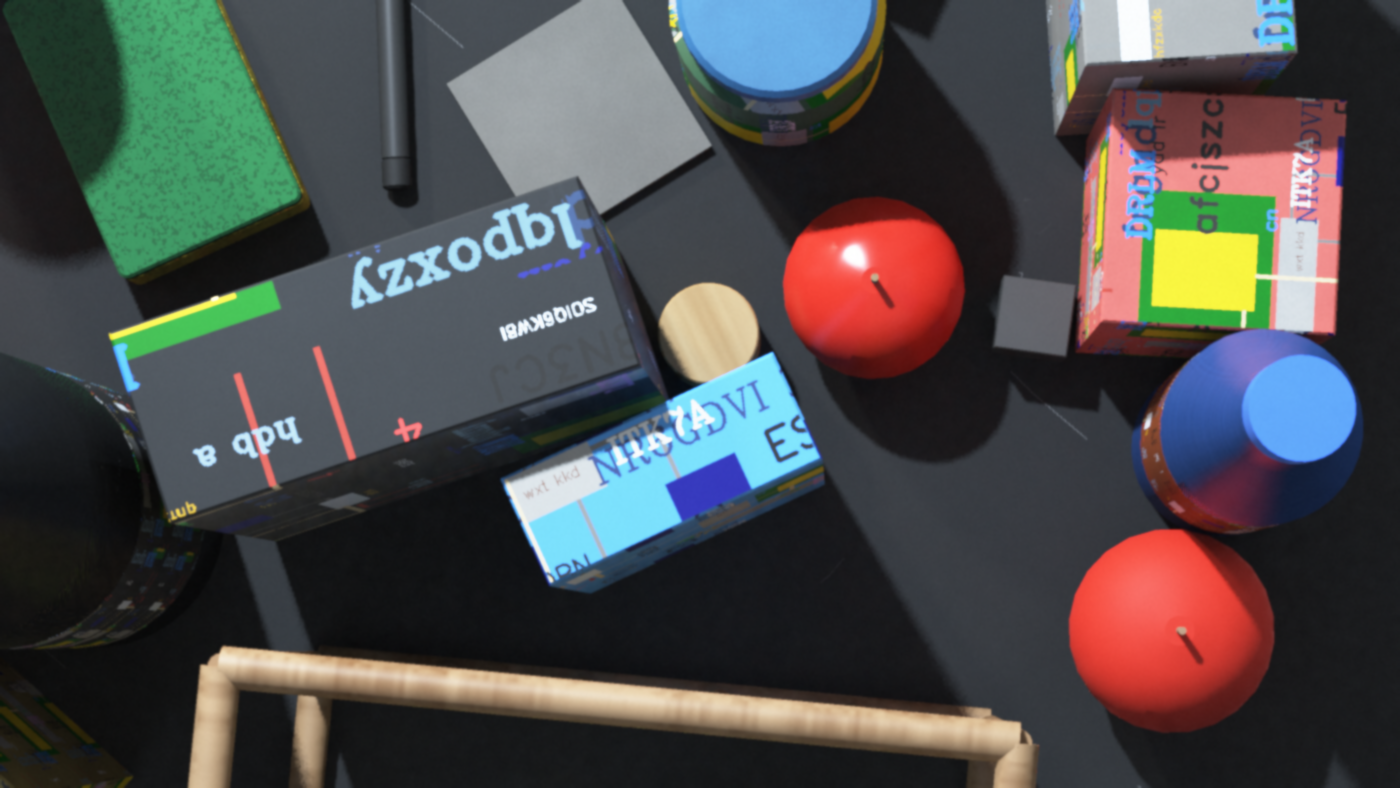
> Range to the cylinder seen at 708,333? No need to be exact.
~127cm
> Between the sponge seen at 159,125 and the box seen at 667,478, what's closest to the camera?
the box
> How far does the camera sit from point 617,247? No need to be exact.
~129cm
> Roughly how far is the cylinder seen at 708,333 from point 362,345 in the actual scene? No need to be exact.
~20cm
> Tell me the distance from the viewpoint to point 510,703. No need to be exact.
~108cm
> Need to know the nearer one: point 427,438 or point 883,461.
point 427,438
